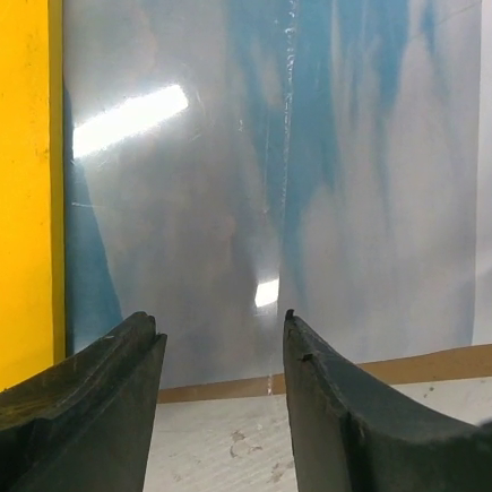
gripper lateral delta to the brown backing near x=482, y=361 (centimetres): right 11.3
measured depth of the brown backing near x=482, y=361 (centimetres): 21.2
